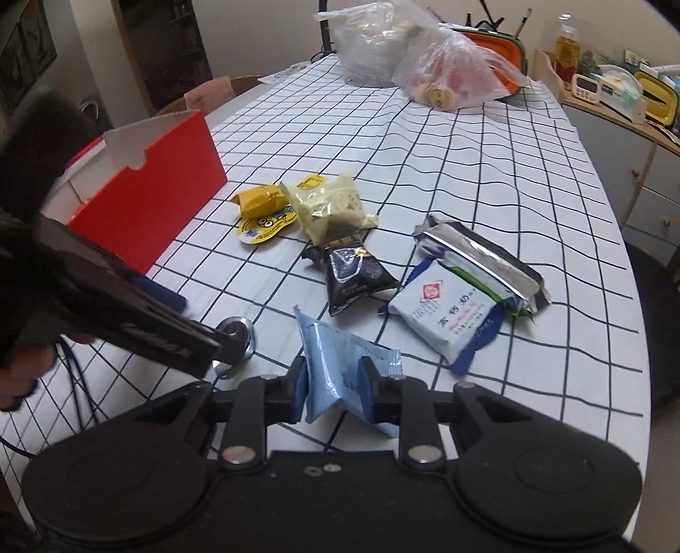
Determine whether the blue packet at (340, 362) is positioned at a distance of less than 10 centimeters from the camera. no
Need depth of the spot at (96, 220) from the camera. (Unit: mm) The distance from the camera to the spot at (96, 220) is 226 millimeters.
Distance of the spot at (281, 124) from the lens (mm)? Seen from the camera, the spot at (281, 124) lies at a depth of 497 millimeters.
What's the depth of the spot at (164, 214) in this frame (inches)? The z-distance from the camera to the spot at (164, 214) is 12.0 inches.
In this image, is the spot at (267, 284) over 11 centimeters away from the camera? yes
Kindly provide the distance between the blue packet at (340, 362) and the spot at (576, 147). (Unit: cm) Taking depth into account, the blue packet at (340, 362) and the spot at (576, 147) are 52.8 centimeters apart.
